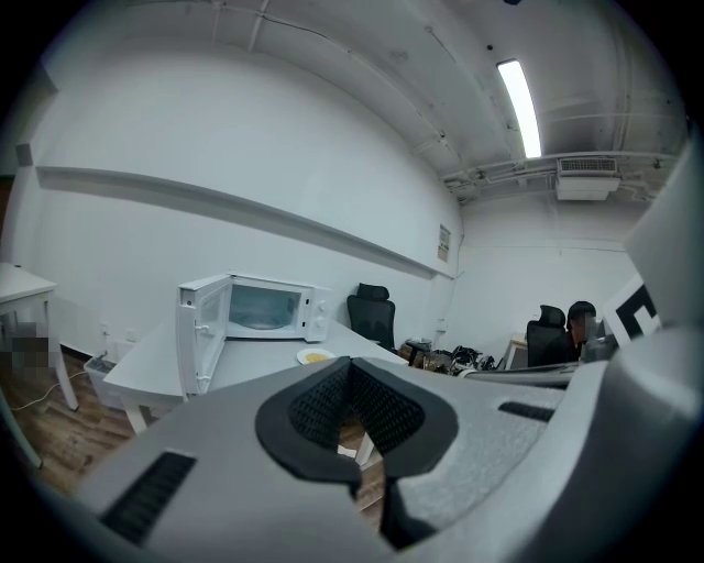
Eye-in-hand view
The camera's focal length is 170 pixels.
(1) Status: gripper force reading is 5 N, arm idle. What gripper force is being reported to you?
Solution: 5 N
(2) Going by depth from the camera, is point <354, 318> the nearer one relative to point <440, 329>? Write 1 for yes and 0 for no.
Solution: 1
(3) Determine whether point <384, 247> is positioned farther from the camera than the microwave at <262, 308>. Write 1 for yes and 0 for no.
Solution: 1
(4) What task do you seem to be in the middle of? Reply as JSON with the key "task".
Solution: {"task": "putting a plate of food into the microwave"}
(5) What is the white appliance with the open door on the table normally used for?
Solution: It is normally used for heating or cooking food.
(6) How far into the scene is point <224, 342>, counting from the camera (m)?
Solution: I'd say 0.50 metres.
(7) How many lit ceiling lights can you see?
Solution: Just one
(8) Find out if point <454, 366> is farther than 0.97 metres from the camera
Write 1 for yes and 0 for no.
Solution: 1
